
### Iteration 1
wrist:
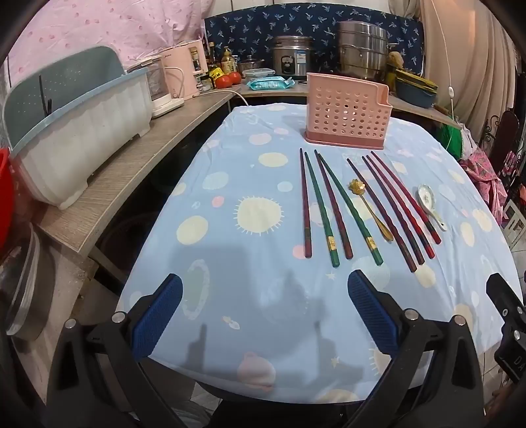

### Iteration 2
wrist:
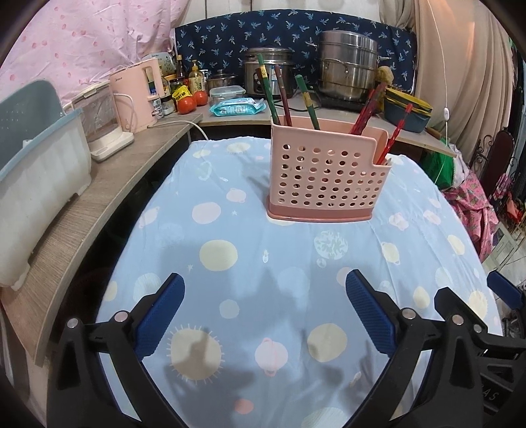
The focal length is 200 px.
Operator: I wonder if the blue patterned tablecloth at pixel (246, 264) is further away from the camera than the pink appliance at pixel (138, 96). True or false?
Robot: false
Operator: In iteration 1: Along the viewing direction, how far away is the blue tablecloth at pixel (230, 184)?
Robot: about 31.9 cm
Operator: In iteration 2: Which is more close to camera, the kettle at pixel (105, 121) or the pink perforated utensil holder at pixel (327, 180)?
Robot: the pink perforated utensil holder
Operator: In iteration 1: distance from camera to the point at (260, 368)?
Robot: about 14.3 cm
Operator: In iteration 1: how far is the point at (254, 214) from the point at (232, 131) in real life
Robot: about 27.7 cm
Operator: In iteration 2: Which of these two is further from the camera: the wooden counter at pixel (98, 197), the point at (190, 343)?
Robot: the wooden counter at pixel (98, 197)
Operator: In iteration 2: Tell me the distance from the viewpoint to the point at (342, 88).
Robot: about 68.3 cm
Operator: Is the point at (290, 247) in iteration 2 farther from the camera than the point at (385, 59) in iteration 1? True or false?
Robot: false
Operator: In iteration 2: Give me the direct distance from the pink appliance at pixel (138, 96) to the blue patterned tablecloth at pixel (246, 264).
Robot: about 63.4 cm
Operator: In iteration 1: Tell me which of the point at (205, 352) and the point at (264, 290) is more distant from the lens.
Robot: the point at (264, 290)
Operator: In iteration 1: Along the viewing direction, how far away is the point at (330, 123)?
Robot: about 36.5 cm
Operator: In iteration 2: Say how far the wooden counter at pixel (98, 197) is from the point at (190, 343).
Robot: about 31.9 cm
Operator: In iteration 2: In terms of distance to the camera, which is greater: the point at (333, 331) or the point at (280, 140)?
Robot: the point at (280, 140)
